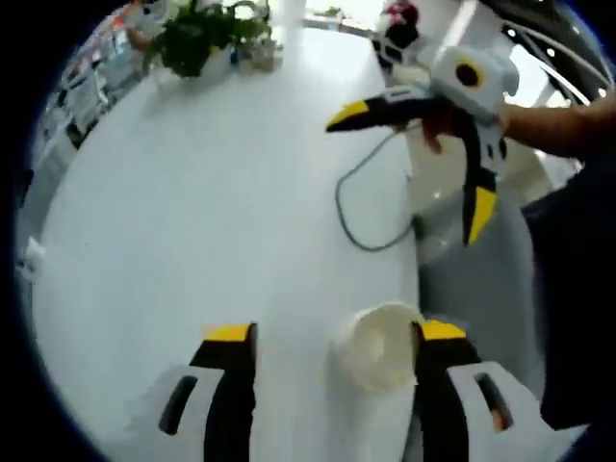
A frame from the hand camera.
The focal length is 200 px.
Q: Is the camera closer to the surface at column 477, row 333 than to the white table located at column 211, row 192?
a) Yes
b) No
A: a
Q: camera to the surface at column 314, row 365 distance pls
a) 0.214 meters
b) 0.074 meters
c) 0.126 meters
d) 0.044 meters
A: a
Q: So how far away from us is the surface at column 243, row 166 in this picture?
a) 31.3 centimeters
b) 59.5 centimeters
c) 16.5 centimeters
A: a
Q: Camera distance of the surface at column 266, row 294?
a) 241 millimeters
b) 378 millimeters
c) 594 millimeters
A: a
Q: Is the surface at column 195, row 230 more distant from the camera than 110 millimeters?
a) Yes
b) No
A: a
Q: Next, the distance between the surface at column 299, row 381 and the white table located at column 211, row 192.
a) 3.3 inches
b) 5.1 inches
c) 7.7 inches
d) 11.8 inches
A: d
